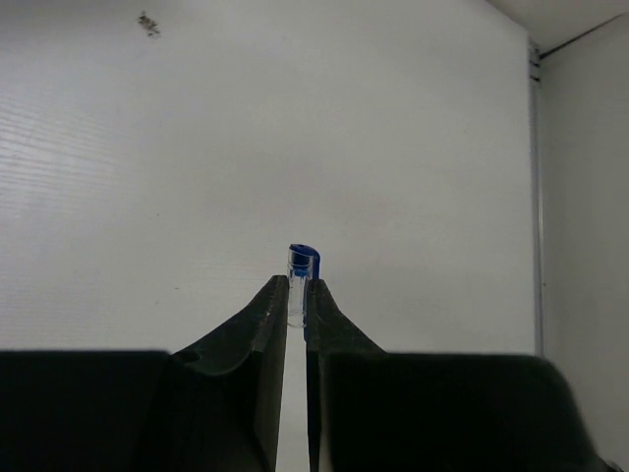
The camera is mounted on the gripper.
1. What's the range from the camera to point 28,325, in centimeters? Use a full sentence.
Looking through the camera, point 28,325 is about 27.6 cm away.
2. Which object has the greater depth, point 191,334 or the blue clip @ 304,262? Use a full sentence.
Comparing the blue clip @ 304,262 and point 191,334, the more distant object is point 191,334.
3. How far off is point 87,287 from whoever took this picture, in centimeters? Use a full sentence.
The estimated depth of point 87,287 from the camera is 29.8 cm.
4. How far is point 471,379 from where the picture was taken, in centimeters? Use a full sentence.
Along the camera's viewing axis, point 471,379 is 3.2 cm out.
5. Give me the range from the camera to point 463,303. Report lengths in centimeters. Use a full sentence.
Relative to the camera, point 463,303 sits at a depth of 52.9 cm.
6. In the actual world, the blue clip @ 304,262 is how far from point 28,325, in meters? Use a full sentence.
The distance of the blue clip @ 304,262 from point 28,325 is about 0.252 m.
